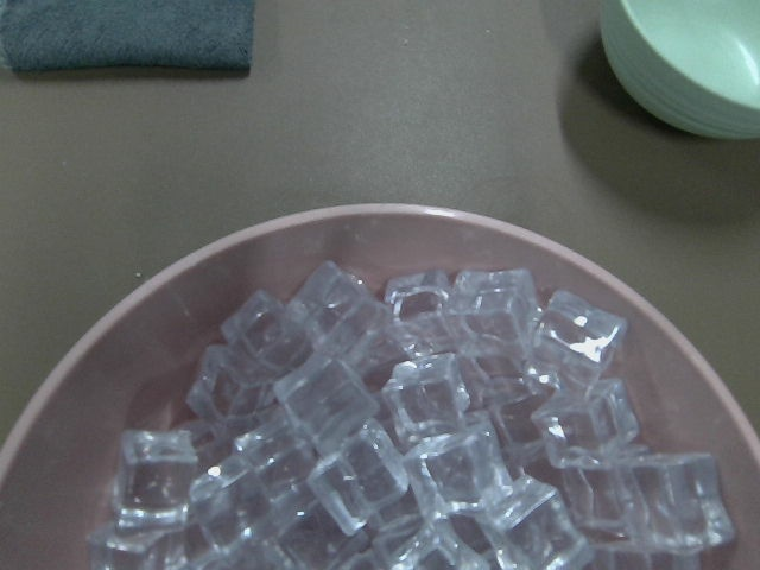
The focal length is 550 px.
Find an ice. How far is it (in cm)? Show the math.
Position in the image: (159, 460)
Opposite edges: (153, 526), (156, 431)
Span in the image = sqrt((156 - 153)^2 + (526 - 431)^2) = 95 px
True span: about 2.7 cm
Depth = focal length * true span / span in the image = 550 * 2.7 / 95 = 15.6 cm
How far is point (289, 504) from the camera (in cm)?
16.4
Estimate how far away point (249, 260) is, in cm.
15.7
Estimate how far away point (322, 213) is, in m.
0.154
